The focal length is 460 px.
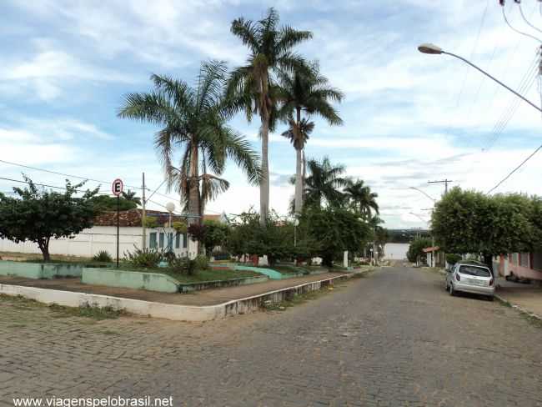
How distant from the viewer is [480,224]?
70.1 ft

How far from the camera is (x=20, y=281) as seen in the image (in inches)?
546

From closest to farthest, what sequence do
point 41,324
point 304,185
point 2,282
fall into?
1. point 41,324
2. point 2,282
3. point 304,185

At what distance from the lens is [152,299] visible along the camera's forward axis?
432 inches

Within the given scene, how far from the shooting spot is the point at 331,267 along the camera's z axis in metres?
37.9

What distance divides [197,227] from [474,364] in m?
13.7

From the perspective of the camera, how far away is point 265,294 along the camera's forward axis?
43.3 ft

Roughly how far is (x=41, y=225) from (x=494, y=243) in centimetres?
1895

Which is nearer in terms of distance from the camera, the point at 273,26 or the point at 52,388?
the point at 52,388

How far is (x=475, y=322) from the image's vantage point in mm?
11703

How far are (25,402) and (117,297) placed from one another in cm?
642

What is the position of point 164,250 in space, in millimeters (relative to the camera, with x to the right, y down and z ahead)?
(-3640, 1613, 15578)

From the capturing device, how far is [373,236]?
1417 inches

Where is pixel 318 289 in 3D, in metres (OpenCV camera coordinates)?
(2.08, 3.81, 20.08)

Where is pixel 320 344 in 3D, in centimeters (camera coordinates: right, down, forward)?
(87, 247, 802)

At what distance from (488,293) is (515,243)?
13.4 ft

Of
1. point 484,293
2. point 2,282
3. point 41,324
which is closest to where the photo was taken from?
point 41,324

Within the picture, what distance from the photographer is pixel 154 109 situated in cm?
1883

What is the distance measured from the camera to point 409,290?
21047mm

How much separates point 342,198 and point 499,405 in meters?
41.1

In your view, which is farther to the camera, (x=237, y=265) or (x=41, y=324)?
(x=237, y=265)

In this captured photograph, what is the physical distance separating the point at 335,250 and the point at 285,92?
1216 cm

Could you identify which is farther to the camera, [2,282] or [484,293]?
[484,293]
